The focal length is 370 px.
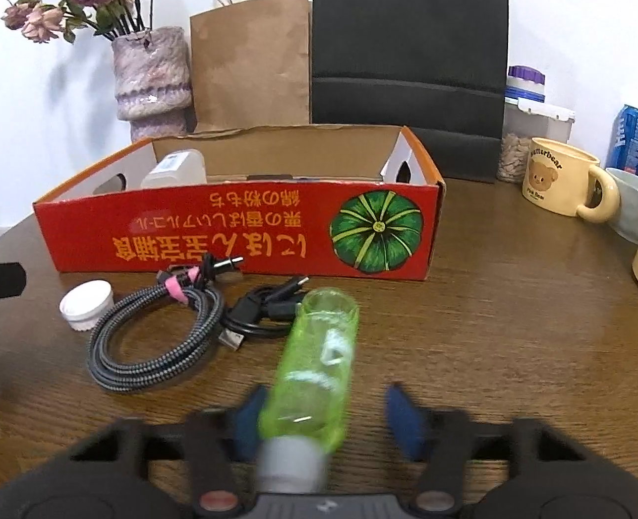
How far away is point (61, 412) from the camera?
0.15 m

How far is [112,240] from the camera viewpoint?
256mm

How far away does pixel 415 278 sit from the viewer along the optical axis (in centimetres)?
24.9

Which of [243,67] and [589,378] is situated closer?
[589,378]

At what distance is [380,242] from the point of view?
0.776 feet

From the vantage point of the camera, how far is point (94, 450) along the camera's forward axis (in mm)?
64

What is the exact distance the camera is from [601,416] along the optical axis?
0.457ft

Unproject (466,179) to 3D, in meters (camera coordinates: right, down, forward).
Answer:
(0.196, -0.112, 0.460)

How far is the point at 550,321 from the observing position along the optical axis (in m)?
0.21

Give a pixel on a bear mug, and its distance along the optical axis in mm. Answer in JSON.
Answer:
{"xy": [560, 178], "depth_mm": 357}

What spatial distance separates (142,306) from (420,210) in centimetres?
18.6

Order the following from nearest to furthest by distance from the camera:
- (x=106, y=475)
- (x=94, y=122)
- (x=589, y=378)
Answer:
(x=106, y=475)
(x=589, y=378)
(x=94, y=122)

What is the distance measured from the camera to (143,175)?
42.3 cm

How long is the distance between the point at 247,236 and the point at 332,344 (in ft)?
0.42

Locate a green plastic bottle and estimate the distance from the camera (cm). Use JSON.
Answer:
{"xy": [315, 374], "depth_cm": 12.5}

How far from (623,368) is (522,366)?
0.261ft

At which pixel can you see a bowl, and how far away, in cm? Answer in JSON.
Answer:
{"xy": [635, 200], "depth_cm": 29.4}

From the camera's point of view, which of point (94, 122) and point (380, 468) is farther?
point (94, 122)

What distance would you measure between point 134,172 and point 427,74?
0.38 metres

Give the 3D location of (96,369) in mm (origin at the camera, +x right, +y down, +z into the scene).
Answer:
(-121, 56, 167)
